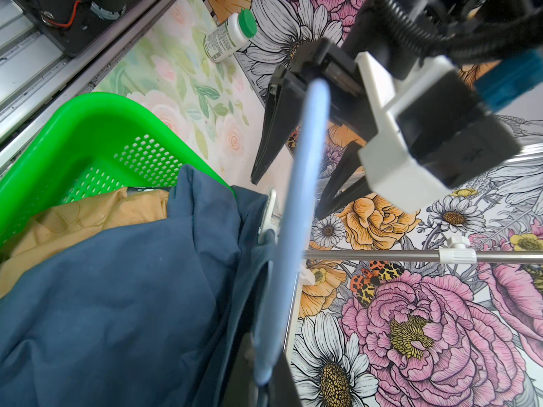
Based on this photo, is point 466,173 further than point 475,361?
No

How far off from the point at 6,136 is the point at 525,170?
3.439 ft

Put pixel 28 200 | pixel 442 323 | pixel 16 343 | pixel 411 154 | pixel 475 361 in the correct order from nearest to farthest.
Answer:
pixel 411 154, pixel 16 343, pixel 28 200, pixel 475 361, pixel 442 323

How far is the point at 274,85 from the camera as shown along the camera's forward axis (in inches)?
6.76

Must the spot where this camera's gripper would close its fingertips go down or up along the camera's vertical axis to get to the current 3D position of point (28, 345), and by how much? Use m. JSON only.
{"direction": "down", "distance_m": 0.038}

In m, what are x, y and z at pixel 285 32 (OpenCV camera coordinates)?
(0.032, -0.384, 0.568)

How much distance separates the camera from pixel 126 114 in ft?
0.774

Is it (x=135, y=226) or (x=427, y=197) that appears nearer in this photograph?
(x=427, y=197)

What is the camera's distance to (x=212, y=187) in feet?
0.884

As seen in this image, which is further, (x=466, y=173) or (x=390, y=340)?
(x=390, y=340)

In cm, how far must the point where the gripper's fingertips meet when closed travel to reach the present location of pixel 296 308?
67.2

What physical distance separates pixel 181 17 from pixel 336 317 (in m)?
0.775

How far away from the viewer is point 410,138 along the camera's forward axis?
0.099m

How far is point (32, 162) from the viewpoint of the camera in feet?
0.534

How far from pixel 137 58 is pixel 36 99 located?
15.7 cm

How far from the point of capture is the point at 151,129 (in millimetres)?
258

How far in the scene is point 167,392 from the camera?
8.62 inches

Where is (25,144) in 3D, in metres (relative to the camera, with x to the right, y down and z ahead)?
(-0.261, -0.058, 0.229)

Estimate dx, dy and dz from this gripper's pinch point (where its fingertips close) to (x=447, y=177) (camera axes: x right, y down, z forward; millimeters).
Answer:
(80, -65, 10)

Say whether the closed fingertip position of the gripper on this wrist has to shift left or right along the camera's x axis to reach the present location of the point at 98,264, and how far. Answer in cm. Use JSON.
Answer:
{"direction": "left", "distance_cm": 13.9}

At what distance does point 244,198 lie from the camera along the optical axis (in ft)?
1.023

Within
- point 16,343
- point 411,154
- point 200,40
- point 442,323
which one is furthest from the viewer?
point 442,323

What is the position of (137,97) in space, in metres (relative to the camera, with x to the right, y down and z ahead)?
(-0.204, -0.149, 0.339)

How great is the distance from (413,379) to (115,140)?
0.728 meters

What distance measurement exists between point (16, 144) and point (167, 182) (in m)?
0.154

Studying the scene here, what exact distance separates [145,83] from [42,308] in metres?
0.318

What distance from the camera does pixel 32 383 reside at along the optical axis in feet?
0.481
